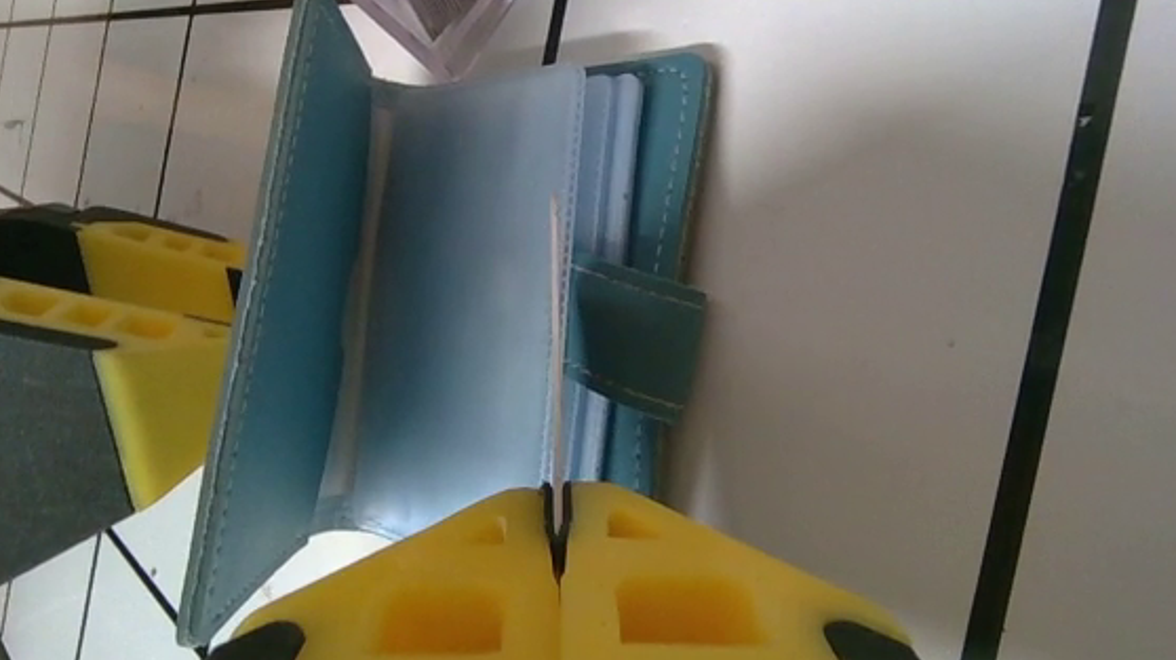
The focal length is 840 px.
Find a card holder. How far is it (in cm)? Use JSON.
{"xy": [386, 399], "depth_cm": 16.7}
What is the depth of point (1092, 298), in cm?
10.1
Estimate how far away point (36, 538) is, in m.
0.17
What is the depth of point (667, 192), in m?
0.14
